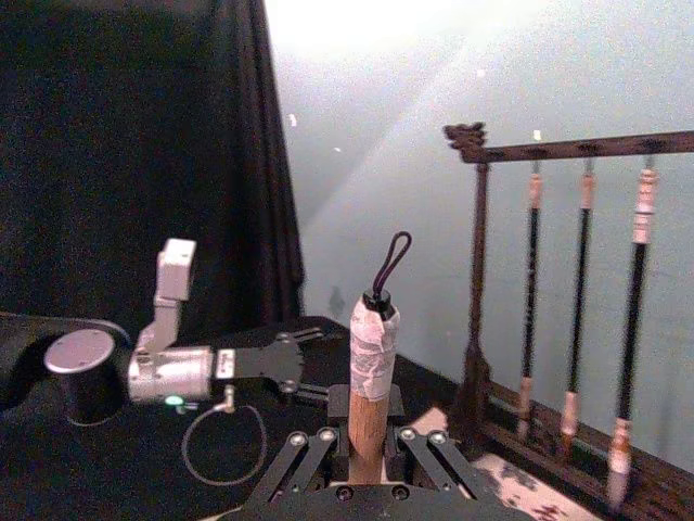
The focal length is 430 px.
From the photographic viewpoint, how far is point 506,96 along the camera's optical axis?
1.678ft

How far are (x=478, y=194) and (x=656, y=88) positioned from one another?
0.594 feet

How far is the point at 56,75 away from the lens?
785mm

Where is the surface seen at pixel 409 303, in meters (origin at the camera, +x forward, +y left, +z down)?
(0.735, -0.111, 0.073)

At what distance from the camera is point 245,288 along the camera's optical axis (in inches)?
41.32

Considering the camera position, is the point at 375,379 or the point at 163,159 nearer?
the point at 375,379

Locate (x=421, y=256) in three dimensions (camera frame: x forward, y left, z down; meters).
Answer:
(0.691, -0.124, -0.007)

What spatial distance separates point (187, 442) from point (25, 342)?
199 millimetres

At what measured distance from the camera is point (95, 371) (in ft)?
1.308

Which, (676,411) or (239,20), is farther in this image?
(239,20)

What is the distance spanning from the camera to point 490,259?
1.879ft

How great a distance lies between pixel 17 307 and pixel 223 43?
2.258ft

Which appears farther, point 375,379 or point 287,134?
point 287,134

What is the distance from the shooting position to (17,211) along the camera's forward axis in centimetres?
77.4

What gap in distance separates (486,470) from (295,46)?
2.818 feet

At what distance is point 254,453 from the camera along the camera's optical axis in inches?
20.38

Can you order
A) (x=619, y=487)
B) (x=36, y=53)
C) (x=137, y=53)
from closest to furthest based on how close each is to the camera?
1. (x=619, y=487)
2. (x=36, y=53)
3. (x=137, y=53)

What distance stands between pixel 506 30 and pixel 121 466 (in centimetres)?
68.3

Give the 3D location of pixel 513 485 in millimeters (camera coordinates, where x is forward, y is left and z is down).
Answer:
(439, -175, 233)

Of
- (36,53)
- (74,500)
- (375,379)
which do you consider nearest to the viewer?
(375,379)

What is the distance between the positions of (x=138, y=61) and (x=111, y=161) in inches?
8.32

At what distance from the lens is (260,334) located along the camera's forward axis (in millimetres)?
929

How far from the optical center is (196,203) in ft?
3.148
